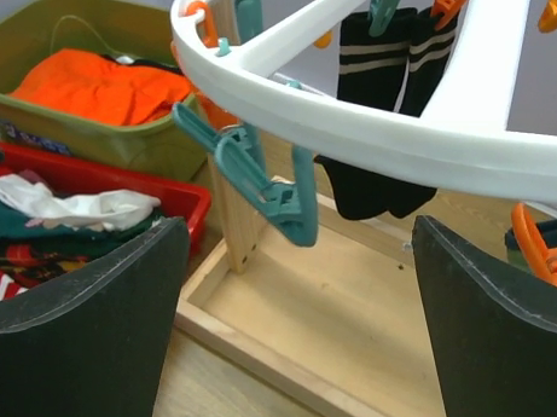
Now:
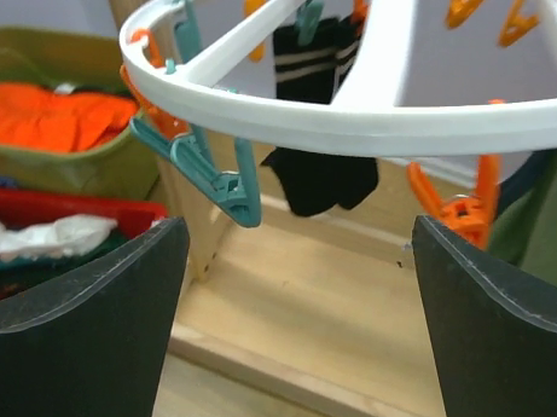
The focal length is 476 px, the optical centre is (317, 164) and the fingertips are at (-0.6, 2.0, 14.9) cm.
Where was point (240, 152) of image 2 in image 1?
[299, 161]
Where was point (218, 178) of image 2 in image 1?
[269, 187]
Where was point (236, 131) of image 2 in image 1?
[288, 133]
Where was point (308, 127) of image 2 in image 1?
[371, 139]
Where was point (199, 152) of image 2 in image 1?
[249, 151]
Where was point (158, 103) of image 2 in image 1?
[204, 89]
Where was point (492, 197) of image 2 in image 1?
out of view
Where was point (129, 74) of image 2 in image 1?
[178, 52]
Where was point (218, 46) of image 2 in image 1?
[278, 29]
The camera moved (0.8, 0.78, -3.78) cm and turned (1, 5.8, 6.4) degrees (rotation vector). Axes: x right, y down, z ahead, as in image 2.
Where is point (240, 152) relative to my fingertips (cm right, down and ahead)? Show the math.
Same point in image 1: (299, 161)
Lens distortion: small
Corrected for the turn = (299, 161) rotated by (-1, -5.8, -6.4) degrees = (251, 174)
Disparity in y = 174 - 152 = 22 px
Pixels from centre = 174 - 164 = 10 px
Depth = (focal length × move down - pixels from centre × move ahead) / disparity = (476 × 0.78 - 10 × (-3.78)) / 22 = (371.28 - (-37.8)) / 22 = 409.08 / 22 = 18.6 cm
Right of the camera = (x - centre x) × depth / focal length = (240 - 317) × 18.6 / 476 = -3.0 cm
Down from the camera = (y - centre y) × depth / focal length = (152 - 164) × 18.6 / 476 = -0.5 cm
Offset = (right, down, depth) - fingertips = (-3.0, -0.5, 18.6) - (-0.6, 2.0, 14.9) = (-2.4, -2.5, 3.7) cm
Would the fingertips close on that exact spot? no
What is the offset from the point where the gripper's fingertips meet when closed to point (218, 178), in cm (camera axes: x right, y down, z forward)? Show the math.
Same point in image 1: (269, 187)
Lens distortion: small
Corrected for the turn = (269, 187) rotated by (-1, -5.8, -6.4) degrees = (223, 204)
Disparity in y = 204 - 178 = 26 px
Pixels from centre = 204 - 164 = 40 px
Depth = (focal length × move down - pixels from centre × move ahead) / disparity = (476 × 0.78 - 40 × (-3.78)) / 26 = (371.28 - (-151.2)) / 26 = 522.48 / 26 = 20.1 cm
Right of the camera = (x - centre x) × depth / focal length = (218 - 317) × 20.1 / 476 = -4.2 cm
Down from the camera = (y - centre y) × depth / focal length = (178 - 164) × 20.1 / 476 = 0.6 cm
Offset = (right, down, depth) - fingertips = (-4.2, 0.6, 20.1) - (-0.6, 2.0, 14.9) = (-3.6, -1.4, 5.2) cm
Would the fingertips close on that exact spot? no
